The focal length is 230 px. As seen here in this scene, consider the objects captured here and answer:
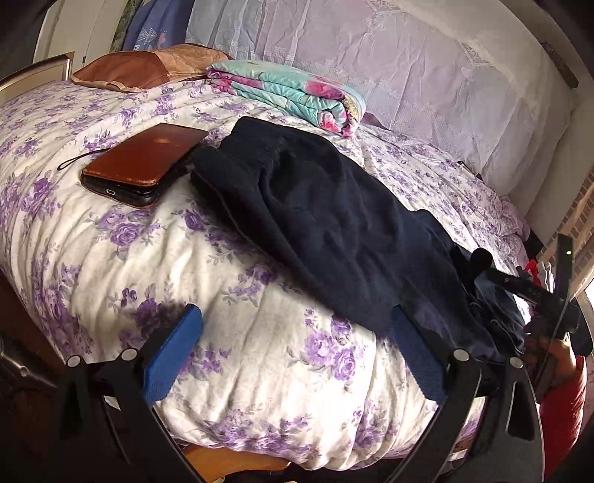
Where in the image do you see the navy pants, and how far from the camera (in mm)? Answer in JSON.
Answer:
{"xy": [334, 223], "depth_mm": 180}

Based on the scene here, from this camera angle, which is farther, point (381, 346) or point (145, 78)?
point (145, 78)

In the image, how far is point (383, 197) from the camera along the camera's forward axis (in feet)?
0.801

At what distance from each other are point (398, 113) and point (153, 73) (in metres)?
0.884

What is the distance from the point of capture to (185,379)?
89 mm

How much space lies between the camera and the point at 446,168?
0.722 m

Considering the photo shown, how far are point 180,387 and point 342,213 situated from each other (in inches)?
6.69

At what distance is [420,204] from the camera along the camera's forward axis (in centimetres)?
42.9

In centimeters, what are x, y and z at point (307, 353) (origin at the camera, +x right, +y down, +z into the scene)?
(0.7, 6.1, 11.7)

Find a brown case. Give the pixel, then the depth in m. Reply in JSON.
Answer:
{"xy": [145, 167], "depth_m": 0.143}

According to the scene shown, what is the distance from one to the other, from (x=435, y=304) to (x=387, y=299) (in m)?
0.087

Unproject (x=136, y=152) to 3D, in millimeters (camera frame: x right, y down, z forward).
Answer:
(-140, -80, 154)

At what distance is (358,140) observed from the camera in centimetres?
61.0

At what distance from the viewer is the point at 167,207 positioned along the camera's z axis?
143 millimetres

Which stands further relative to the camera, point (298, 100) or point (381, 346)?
point (298, 100)

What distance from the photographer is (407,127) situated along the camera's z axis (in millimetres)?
785

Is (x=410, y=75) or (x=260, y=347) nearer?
(x=260, y=347)

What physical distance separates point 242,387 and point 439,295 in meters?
0.214

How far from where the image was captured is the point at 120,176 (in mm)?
126

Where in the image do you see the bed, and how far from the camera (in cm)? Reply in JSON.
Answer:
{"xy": [111, 260], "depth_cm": 10.0}
